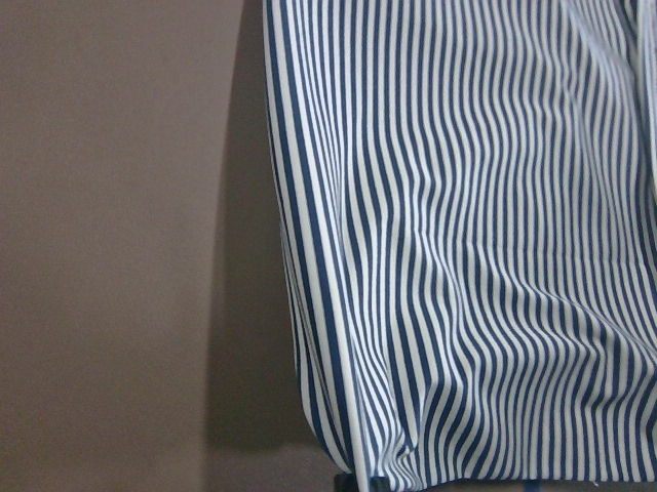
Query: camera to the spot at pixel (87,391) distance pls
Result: 0.21 metres.
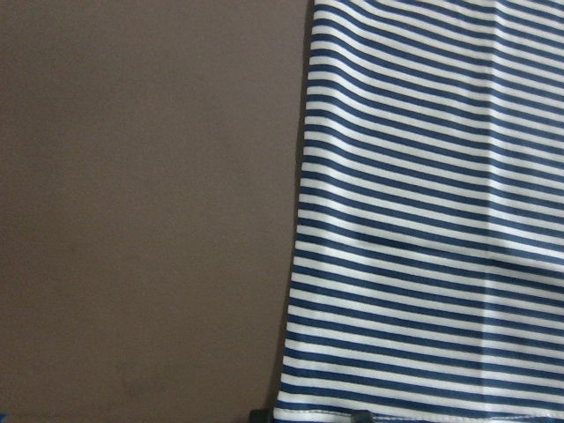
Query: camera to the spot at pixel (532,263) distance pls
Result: 0.18 metres.
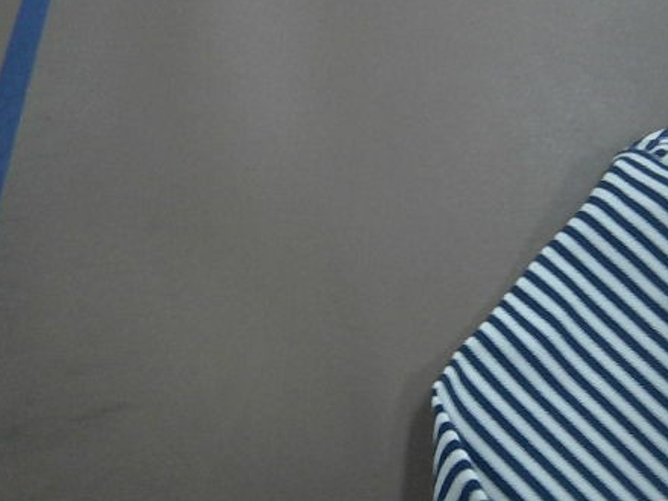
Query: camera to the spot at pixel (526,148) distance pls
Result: 0.23 metres.
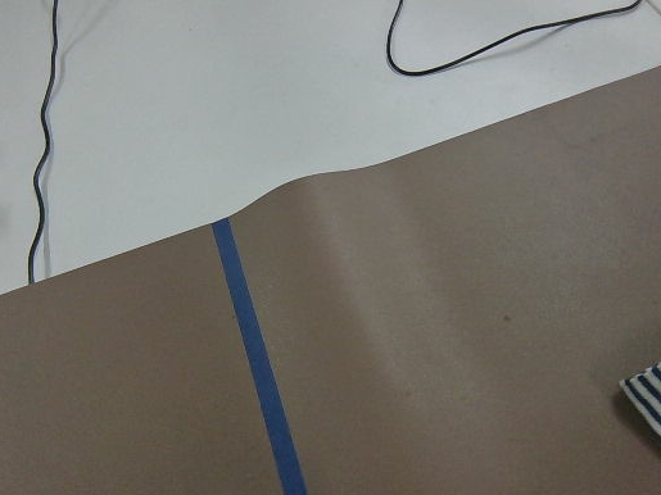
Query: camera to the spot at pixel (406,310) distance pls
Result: 0.30 metres.
